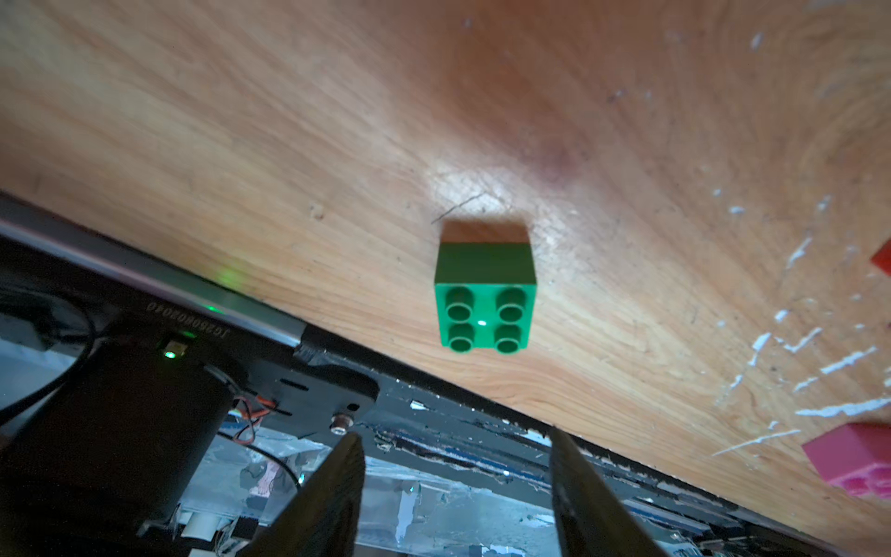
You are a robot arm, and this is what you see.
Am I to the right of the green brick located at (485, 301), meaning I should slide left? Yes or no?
no

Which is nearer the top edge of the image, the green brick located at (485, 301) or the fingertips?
the green brick located at (485, 301)

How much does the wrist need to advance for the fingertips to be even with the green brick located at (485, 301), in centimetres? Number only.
2.1

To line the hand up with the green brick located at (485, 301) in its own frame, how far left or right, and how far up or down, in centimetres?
1.1 right, then 3.6 up

